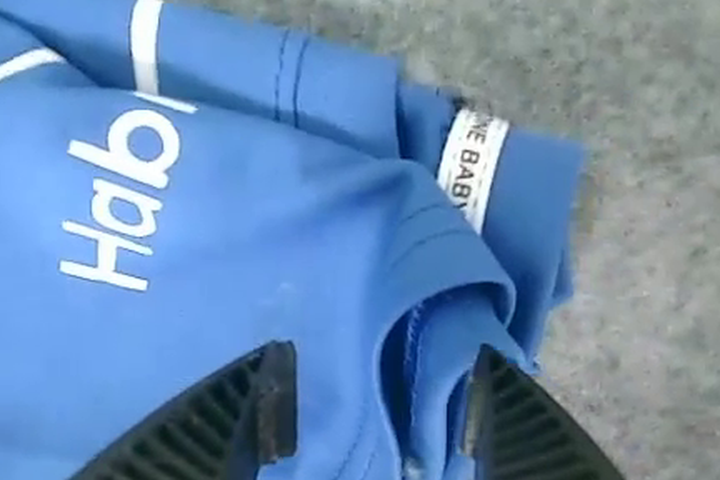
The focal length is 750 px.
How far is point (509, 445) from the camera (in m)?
0.10
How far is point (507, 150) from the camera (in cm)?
16.3
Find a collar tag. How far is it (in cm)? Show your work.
Pixel: (475, 162)
Edge pixels: (440, 162), (493, 176)
Size in pixels = √((493 − 440)² + (176 − 162)²) = 55 px
Physical size ≈ 1.2 cm
Depth = focal length × physical size / size in pixels = 750 × 1.2 / 55 = 16.4 cm
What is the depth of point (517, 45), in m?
0.17
